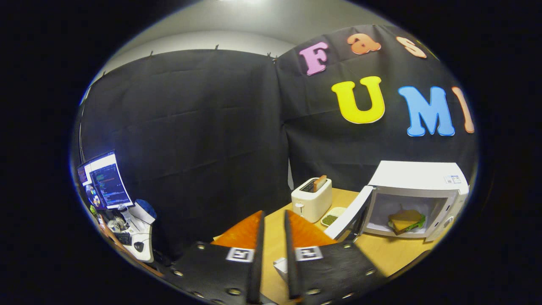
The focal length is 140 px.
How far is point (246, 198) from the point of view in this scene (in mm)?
936

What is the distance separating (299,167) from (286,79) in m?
0.883

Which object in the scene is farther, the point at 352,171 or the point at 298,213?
the point at 352,171

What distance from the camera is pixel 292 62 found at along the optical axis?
3.023 feet

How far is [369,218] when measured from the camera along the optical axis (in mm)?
328

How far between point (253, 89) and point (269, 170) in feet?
2.360

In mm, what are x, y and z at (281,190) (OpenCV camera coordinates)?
(59, 306, 1099)

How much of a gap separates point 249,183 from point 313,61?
1.165 meters

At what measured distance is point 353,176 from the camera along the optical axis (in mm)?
756

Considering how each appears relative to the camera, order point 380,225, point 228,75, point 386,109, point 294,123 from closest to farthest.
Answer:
point 380,225, point 386,109, point 228,75, point 294,123

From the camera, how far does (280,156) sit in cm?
107.8

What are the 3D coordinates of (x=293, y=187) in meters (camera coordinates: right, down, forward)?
(0.165, 0.293, 1.193)

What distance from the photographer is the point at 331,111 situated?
0.799 meters

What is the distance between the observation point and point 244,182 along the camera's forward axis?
92.4 cm

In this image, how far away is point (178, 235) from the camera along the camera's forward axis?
0.652 m

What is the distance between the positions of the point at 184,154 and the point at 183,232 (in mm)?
633

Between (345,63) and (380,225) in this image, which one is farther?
(345,63)
